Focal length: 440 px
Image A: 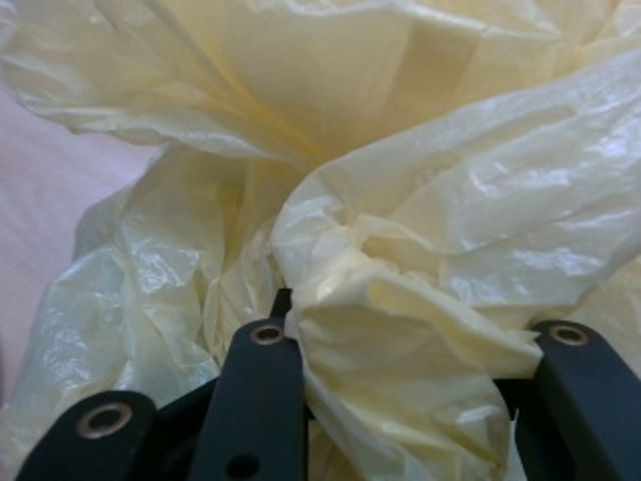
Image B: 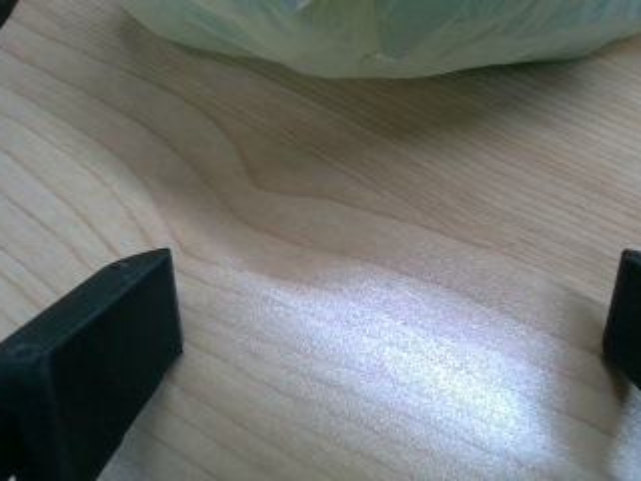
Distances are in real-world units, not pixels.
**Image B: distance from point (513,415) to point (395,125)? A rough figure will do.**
3 inches

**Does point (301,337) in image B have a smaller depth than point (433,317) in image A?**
no

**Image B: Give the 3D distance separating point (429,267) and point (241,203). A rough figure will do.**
2 inches

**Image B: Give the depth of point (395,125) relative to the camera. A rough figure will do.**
5 inches

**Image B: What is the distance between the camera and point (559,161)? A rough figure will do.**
5 inches

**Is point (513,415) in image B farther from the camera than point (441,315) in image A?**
yes

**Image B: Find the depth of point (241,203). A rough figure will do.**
5 inches

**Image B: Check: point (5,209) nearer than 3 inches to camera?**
no

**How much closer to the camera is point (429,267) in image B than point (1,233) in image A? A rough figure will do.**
4 inches

